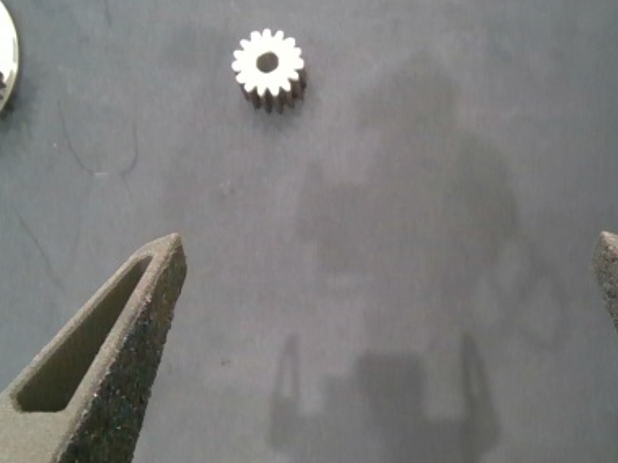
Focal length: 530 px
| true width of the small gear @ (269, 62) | 4.0 cm |
